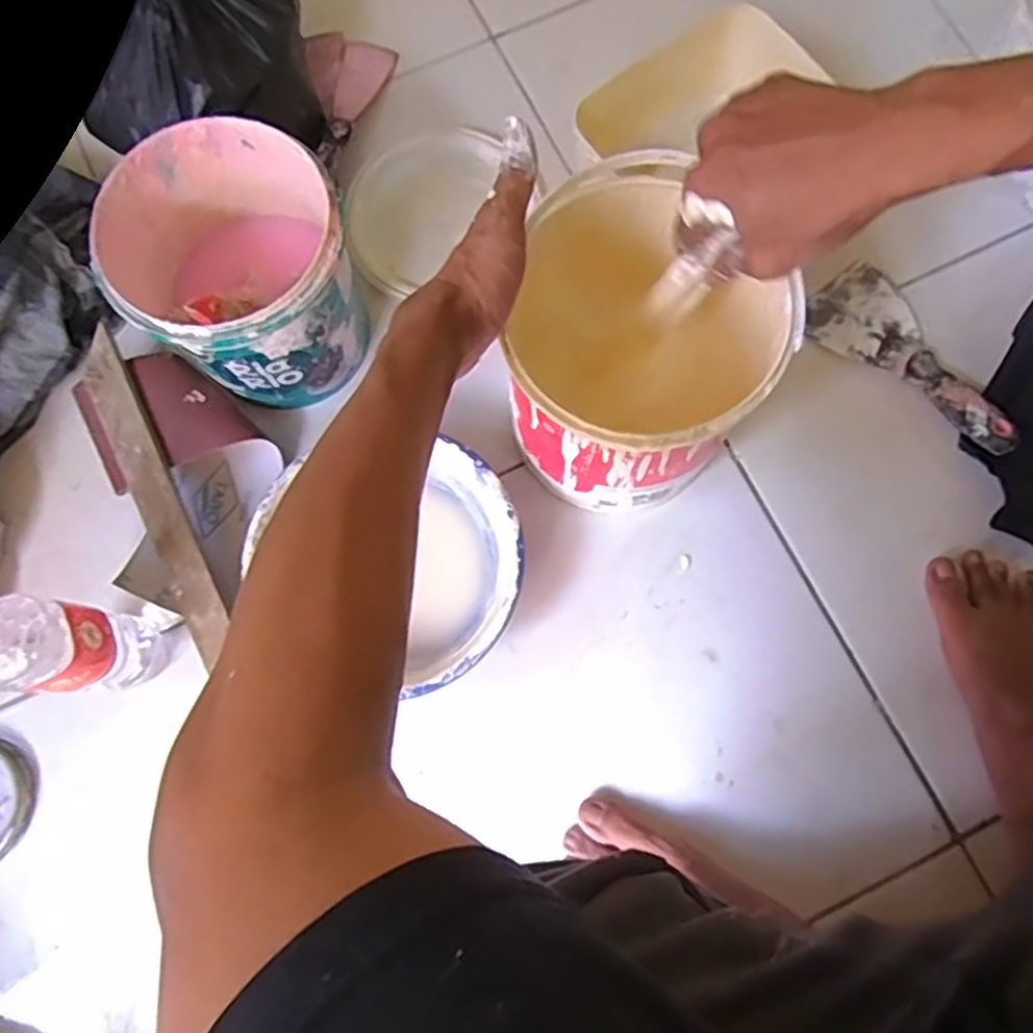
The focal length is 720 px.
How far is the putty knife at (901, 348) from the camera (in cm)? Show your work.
Edge pixels: (807, 298), (1016, 431)
Real size across the line of sight ≈ 20.7 cm
Apparent size = √((1016 - 807)² + (431 - 298)²) = 248 px
Depth = focal length · real size / apparent size = 720 · 20.7 / 248 = 60.1 cm
